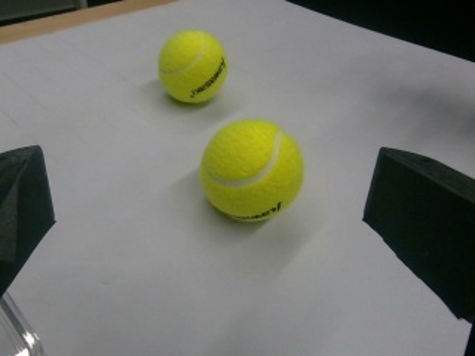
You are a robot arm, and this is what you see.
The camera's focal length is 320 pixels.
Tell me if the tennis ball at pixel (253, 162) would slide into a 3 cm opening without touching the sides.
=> no
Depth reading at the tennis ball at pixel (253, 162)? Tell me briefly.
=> The tennis ball at pixel (253, 162) sits about 18.5 cm away.
